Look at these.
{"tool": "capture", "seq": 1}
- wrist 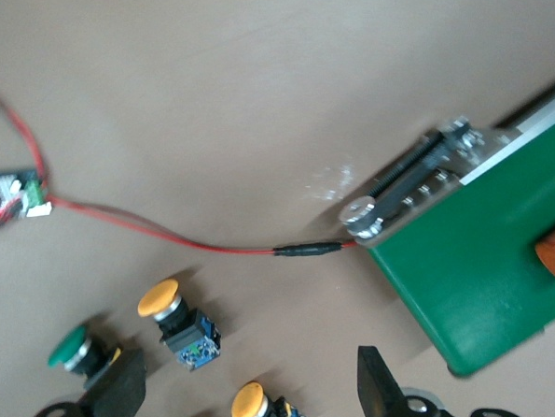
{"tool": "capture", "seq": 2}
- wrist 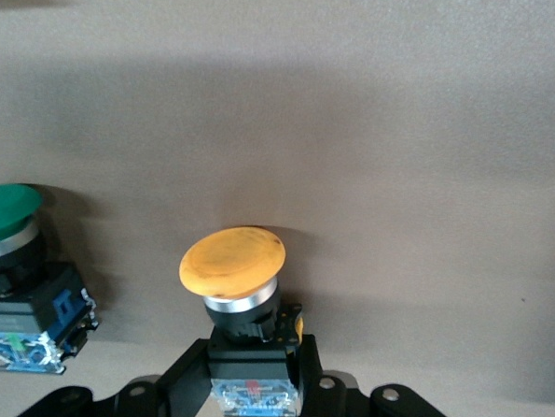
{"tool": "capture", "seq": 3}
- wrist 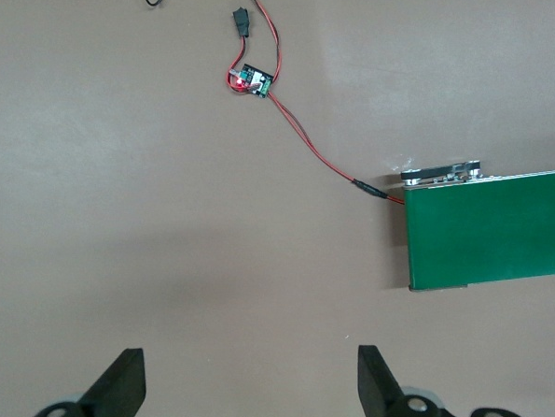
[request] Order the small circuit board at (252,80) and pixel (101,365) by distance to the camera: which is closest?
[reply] The small circuit board at (252,80).
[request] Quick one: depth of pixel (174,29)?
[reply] 0.554 metres.
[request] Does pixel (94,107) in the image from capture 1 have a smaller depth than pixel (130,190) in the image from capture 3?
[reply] Yes.
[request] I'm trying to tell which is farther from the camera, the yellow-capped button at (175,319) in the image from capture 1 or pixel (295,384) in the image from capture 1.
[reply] Pixel (295,384) in the image from capture 1.
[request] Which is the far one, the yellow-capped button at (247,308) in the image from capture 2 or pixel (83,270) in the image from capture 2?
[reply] Pixel (83,270) in the image from capture 2.
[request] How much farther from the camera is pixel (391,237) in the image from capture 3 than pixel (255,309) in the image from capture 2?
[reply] 0.461 metres.
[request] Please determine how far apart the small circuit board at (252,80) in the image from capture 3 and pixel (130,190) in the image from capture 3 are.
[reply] 0.264 metres.
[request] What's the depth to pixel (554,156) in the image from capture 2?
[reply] 0.124 metres.
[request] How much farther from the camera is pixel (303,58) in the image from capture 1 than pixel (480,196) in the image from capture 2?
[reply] 0.154 metres.
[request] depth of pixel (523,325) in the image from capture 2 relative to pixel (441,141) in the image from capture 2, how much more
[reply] 0.027 metres.
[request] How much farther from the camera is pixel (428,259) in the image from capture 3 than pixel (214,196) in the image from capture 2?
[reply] 0.381 metres.
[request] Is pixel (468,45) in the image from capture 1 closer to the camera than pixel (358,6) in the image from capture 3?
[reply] Yes.
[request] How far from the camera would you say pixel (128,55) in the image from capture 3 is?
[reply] 0.562 metres.
